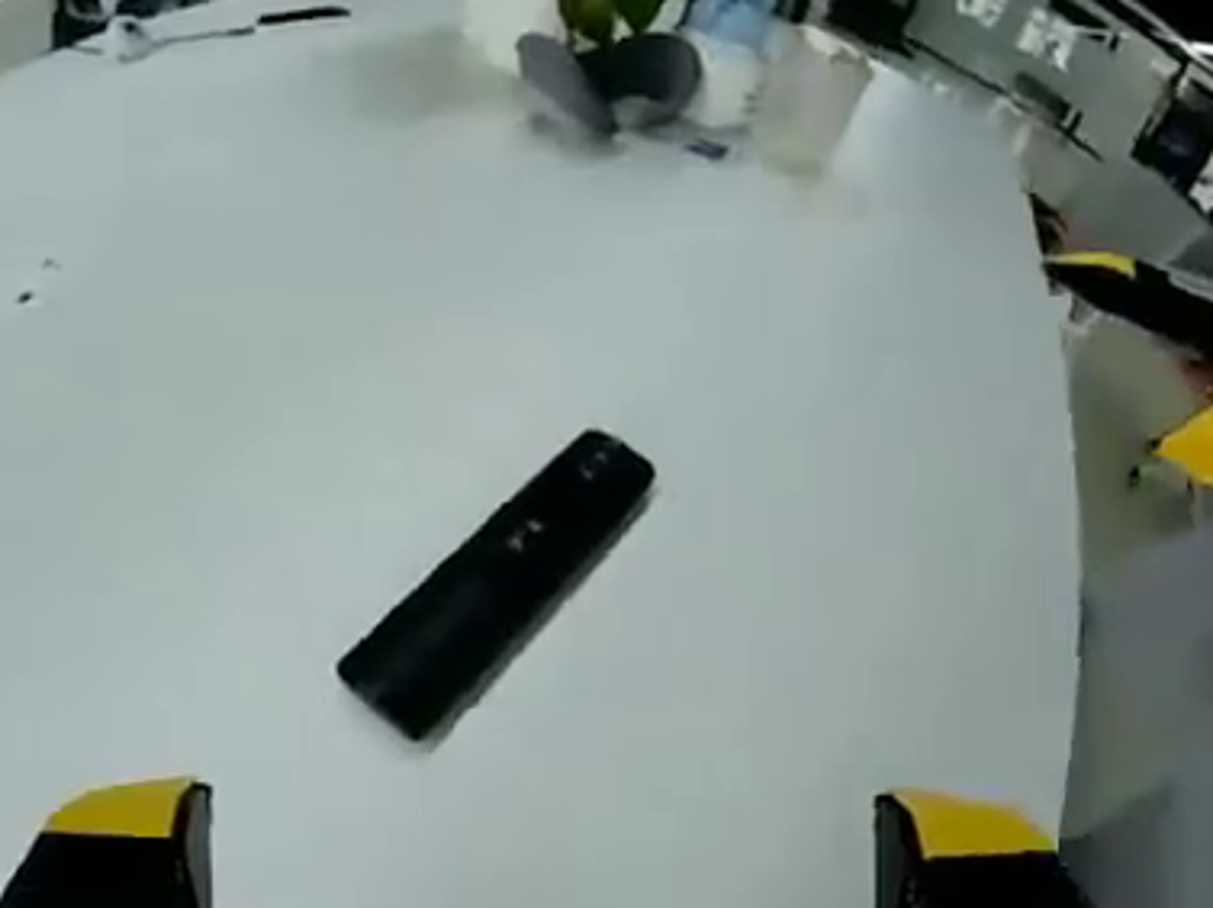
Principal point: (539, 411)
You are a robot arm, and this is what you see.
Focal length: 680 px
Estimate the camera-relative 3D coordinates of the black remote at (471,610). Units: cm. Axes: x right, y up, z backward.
-2.9, -5.4, -23.1
